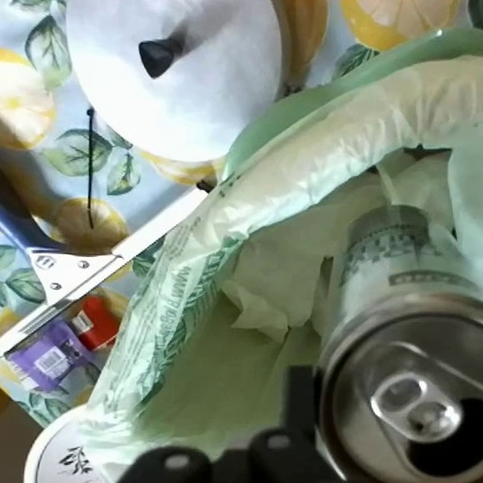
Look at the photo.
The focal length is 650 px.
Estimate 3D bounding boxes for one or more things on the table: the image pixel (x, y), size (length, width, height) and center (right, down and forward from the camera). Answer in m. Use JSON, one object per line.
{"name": "purple package", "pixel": [42, 362], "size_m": [0.082, 0.046, 0.033], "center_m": [-0.174, 0.106, 0.615]}

